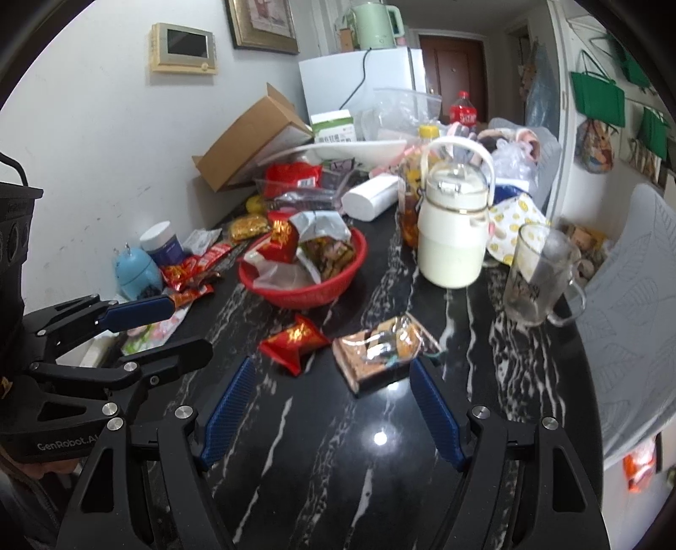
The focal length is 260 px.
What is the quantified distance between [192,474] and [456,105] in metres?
0.995

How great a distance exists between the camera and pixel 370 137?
652 mm

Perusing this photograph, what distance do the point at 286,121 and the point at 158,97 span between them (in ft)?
1.075

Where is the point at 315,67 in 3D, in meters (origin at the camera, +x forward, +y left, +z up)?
(0.773, 0.069, 0.896)

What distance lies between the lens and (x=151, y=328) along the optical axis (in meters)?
0.358

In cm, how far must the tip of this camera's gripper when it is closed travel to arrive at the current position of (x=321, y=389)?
14.7

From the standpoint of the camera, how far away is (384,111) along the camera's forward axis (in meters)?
0.555

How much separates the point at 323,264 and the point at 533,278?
0.857 ft

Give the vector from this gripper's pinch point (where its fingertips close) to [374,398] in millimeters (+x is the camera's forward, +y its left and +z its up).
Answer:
(114, -40, -73)

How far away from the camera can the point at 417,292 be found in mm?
344

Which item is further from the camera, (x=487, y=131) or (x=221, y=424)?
(x=487, y=131)

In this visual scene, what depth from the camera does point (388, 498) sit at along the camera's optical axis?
165 millimetres

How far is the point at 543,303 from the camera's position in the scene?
22.7 centimetres

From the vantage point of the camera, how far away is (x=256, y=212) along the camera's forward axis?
0.576 metres

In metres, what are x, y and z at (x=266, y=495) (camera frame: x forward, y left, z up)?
(0.176, 0.060, -0.188)

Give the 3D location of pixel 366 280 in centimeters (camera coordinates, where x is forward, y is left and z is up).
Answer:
(37.7, -4.9, 1.2)

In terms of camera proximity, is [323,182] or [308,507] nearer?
[308,507]

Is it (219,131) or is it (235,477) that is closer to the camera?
(235,477)

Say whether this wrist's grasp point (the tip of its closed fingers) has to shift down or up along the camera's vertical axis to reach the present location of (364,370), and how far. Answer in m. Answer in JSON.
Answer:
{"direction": "down", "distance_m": 0.042}

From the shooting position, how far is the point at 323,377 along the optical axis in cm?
27.0

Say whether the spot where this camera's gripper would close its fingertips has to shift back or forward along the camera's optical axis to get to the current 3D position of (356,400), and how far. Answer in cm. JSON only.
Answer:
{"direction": "forward", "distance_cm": 11.5}

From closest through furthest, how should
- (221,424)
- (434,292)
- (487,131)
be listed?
1. (221,424)
2. (434,292)
3. (487,131)

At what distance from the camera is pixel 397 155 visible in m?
0.541

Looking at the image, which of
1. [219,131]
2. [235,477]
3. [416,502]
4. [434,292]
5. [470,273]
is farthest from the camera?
[219,131]

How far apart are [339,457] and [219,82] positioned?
89.0cm

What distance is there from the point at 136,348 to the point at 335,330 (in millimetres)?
330

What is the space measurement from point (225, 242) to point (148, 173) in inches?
9.67
